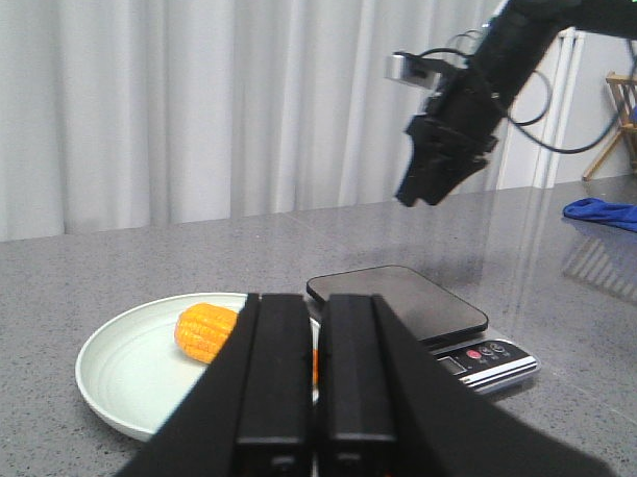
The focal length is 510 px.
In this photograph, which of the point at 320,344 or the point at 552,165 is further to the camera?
the point at 552,165

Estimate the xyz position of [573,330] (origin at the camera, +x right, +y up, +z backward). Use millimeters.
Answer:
(265, -95, -540)

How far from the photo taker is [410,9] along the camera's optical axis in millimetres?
896

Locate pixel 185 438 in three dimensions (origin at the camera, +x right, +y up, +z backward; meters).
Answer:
(-0.017, -0.026, -0.068)

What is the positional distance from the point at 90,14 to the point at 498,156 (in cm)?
85.2

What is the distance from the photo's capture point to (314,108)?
0.837 m

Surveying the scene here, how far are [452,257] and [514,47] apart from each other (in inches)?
12.94

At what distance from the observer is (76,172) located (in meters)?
0.693

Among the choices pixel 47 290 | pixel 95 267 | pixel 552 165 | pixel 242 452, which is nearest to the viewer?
pixel 242 452

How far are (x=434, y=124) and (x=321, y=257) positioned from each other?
26.6 centimetres

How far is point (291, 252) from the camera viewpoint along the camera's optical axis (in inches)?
27.49

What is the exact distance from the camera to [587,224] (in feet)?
3.018

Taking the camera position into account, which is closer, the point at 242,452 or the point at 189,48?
the point at 242,452

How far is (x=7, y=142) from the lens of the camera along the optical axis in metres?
0.629

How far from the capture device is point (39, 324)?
482 millimetres

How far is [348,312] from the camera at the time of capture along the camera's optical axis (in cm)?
10.9

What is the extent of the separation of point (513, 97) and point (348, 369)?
456 mm

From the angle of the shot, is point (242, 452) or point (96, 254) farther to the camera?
point (96, 254)

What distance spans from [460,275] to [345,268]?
0.147m

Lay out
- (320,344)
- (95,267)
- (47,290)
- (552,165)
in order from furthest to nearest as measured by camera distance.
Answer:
(552,165) > (95,267) > (47,290) > (320,344)

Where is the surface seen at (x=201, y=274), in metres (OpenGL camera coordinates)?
(-0.139, -0.043, -0.613)

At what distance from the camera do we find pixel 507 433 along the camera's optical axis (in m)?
0.067

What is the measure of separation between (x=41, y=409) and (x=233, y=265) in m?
0.300
